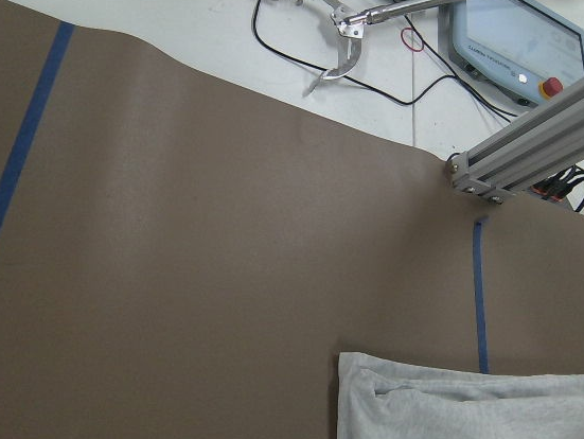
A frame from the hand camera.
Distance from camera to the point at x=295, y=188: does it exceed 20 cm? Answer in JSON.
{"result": true}
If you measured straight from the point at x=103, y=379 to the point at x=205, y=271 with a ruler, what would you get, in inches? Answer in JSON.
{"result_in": 3.8}
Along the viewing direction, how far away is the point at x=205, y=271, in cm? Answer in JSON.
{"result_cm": 35.6}
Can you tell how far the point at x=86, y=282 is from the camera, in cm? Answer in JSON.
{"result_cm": 32.0}
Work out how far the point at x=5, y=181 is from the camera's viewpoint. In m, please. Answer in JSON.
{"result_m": 0.320}
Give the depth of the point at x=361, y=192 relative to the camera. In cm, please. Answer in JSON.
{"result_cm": 44.5}
